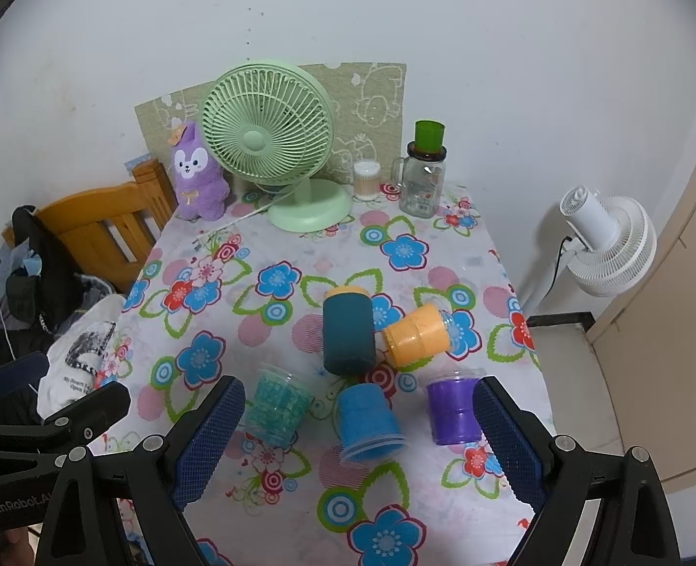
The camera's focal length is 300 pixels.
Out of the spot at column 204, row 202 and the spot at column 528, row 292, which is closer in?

the spot at column 204, row 202

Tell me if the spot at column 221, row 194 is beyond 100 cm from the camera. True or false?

false

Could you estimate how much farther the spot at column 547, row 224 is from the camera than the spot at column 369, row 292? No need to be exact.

29 cm

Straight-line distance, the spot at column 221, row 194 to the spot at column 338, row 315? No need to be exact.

41 cm

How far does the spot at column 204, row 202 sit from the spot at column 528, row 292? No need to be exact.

110 cm

